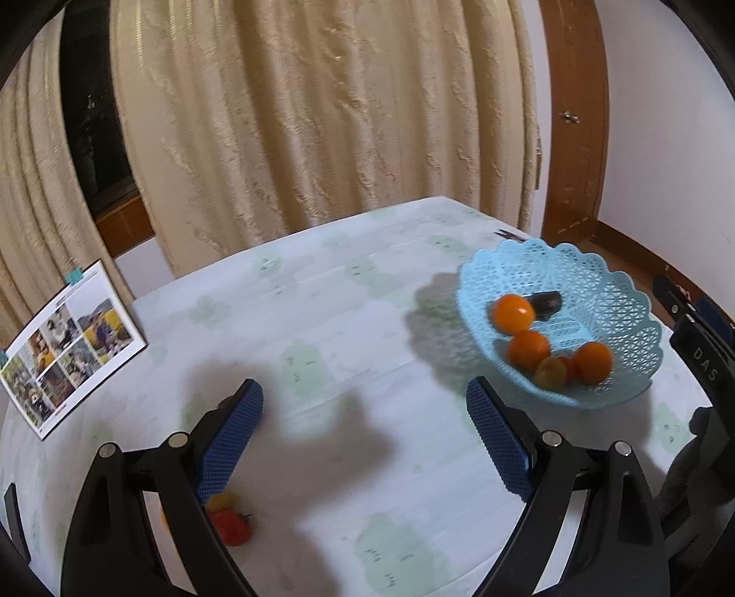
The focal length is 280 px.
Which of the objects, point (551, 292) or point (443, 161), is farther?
point (443, 161)

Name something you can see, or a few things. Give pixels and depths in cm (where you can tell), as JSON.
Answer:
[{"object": "dark fruit", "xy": [545, 300], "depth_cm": 24.0}, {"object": "table", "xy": [321, 321], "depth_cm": 30.7}, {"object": "photo card", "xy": [69, 345]}, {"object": "basket", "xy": [611, 294]}, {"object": "kiwi", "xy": [550, 370], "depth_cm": 17.3}]

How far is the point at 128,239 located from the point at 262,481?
70.1cm

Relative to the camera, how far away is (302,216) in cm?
62.8

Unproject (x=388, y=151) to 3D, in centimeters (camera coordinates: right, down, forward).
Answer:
(6.6, -42.8, 71.2)

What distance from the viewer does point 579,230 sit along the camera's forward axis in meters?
1.594

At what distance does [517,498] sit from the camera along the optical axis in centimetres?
13.8

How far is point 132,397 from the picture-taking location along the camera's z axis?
0.795 ft

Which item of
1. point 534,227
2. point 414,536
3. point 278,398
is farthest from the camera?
point 534,227

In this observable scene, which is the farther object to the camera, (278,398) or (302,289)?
(302,289)

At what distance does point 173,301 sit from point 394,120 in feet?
2.289

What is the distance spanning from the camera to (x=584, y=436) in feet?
0.513

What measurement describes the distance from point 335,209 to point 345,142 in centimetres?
19.3

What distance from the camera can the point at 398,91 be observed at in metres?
0.604

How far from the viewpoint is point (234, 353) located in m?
0.284

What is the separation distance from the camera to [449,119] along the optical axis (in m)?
0.666

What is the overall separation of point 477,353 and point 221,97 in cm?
58.7

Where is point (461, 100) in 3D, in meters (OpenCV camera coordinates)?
(0.277, -0.579, 0.619)
